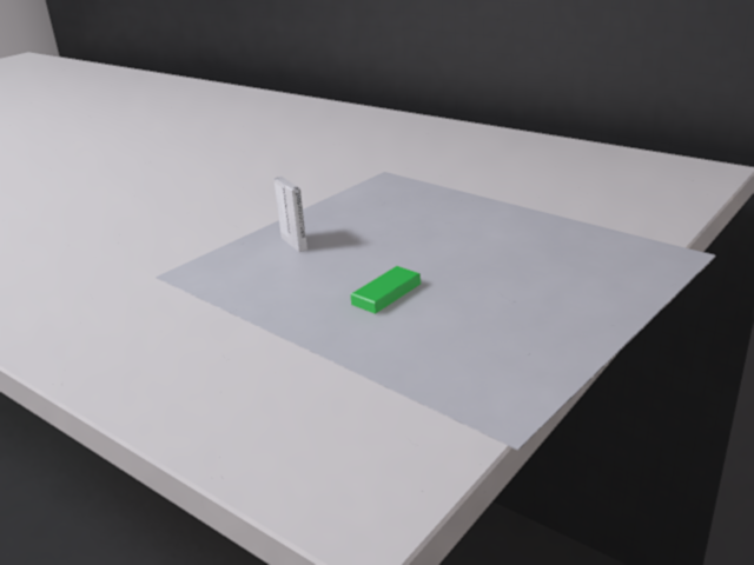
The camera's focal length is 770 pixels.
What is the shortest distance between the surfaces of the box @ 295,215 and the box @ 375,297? 10.2 cm
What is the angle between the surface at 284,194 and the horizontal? 89°
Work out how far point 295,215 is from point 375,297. 13.3 cm
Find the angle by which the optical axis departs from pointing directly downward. 61°
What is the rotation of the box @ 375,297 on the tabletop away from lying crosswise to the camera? 50°
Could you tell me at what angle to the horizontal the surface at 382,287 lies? 1°
